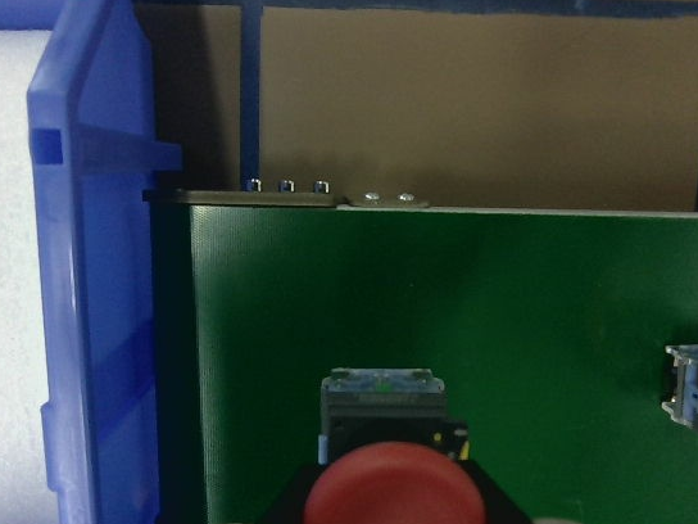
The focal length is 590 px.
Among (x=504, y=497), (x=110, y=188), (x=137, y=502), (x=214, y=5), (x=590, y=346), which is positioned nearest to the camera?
(x=504, y=497)

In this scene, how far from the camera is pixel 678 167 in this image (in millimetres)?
321

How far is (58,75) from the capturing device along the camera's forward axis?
17.8cm

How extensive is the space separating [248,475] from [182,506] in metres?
0.03

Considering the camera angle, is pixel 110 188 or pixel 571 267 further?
pixel 571 267

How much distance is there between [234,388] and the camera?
25.6cm

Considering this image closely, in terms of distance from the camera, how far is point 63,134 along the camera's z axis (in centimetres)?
17.5

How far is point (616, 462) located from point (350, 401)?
6.71 inches

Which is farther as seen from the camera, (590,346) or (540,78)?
(540,78)

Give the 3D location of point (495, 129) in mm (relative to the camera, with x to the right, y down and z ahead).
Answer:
(77, -69, 315)

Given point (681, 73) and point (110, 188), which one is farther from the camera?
point (681, 73)

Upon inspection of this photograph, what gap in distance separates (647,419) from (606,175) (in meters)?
0.13

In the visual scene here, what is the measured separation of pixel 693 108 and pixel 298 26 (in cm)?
21.0

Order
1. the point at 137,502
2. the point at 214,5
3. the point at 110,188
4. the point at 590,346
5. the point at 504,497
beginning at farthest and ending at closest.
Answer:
the point at 214,5 → the point at 590,346 → the point at 137,502 → the point at 110,188 → the point at 504,497

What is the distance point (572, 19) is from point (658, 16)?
4.4 cm

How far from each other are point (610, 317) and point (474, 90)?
0.13 metres

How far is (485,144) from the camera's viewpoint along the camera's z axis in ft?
1.04

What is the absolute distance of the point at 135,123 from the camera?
261mm

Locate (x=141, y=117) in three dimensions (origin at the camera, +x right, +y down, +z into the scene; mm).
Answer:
(-95, -66, 274)

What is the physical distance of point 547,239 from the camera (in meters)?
0.25

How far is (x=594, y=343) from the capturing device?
261mm

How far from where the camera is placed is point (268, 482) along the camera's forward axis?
26.2cm

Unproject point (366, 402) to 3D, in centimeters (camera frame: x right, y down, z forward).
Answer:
(0.5, 3.8, 15.9)
